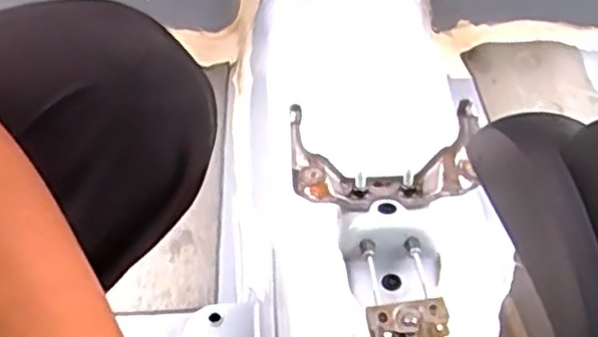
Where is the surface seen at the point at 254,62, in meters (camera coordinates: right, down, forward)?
(-0.056, -0.136, 0.936)

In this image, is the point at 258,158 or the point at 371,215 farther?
the point at 258,158

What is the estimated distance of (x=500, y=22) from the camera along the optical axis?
1.049 m

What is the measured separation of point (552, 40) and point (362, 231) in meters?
0.620

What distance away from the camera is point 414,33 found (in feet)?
3.083

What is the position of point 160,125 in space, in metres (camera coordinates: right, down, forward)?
(-0.065, -0.020, 0.350)

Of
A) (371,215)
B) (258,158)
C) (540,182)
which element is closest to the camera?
(540,182)

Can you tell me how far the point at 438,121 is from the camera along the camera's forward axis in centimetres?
96.3

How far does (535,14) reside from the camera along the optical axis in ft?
3.471

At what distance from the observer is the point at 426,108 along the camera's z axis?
3.169 feet

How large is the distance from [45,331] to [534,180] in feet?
0.743

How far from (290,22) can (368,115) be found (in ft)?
0.529

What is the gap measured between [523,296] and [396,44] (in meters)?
0.584

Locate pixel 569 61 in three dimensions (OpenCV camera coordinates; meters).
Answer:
(0.385, -0.153, 0.985)

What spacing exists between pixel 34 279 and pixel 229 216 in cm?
53.3

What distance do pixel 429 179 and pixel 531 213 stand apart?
256mm

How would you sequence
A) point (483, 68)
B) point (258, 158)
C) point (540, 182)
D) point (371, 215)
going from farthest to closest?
point (483, 68), point (258, 158), point (371, 215), point (540, 182)

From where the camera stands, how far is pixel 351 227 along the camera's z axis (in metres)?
0.599

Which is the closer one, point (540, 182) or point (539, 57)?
point (540, 182)

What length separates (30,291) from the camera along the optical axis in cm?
26.2

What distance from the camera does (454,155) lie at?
62.3cm

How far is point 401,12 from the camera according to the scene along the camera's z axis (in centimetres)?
93.0

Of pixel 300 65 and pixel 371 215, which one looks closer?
pixel 371 215
